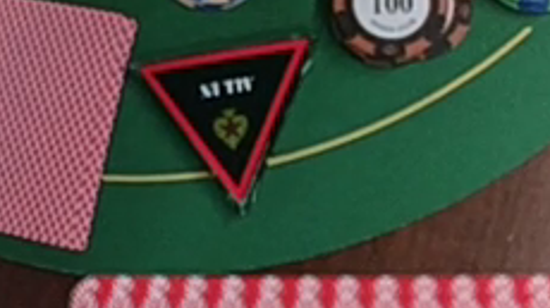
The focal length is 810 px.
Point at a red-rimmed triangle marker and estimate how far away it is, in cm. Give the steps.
Position in the image: (223, 96)
Edges: (224, 50), (249, 196)
Size in pixels = √((249 − 224)² + (196 − 50)²) = 148 px
Real size ≈ 5.2 cm
Distance from the camera = focal length × real size / size in pixels = 810 × 5.2 / 148 = 28.5 cm
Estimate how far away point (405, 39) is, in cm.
26.7
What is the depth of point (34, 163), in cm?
28.5
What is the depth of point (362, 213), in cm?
28.1
